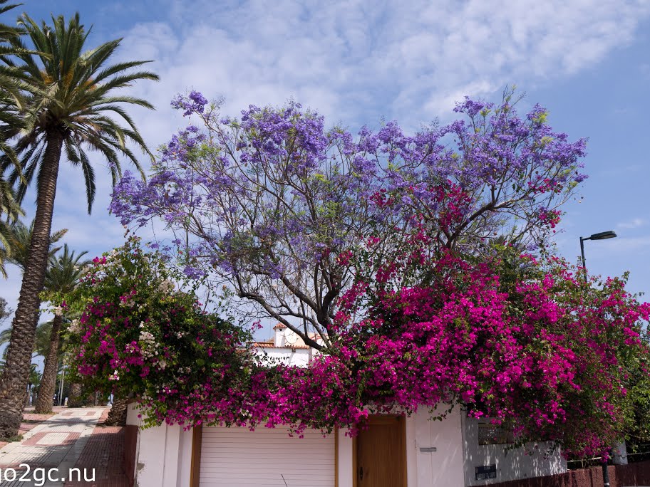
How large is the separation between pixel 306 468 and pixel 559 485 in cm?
664

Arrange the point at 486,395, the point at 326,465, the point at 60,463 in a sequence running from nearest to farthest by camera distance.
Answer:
the point at 486,395 < the point at 326,465 < the point at 60,463

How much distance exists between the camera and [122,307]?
458 inches

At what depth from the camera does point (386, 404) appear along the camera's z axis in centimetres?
1238

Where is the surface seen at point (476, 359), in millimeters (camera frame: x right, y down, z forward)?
(2929, 2239, 11178)

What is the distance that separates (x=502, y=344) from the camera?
10.9 metres

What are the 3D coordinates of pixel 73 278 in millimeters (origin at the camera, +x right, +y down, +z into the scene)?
(-14160, 1942, 32686)

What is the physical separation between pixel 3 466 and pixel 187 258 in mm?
6860

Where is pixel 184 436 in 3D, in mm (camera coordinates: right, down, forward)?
(-3104, 4290, 12871)

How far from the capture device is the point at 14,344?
18194mm

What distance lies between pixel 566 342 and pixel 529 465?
4668 mm

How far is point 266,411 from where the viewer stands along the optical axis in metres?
11.9

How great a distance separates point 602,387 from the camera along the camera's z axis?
433 inches

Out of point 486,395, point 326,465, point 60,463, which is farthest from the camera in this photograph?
point 60,463

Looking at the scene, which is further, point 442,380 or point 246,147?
point 246,147

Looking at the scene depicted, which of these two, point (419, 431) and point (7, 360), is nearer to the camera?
point (419, 431)

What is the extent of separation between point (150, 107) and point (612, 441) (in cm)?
1683

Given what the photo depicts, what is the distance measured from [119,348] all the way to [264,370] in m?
3.08

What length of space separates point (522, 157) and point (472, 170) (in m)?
1.23

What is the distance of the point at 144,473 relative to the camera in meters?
12.3

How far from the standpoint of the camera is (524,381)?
10469 millimetres

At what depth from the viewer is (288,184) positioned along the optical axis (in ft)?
49.5

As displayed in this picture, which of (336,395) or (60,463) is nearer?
(336,395)
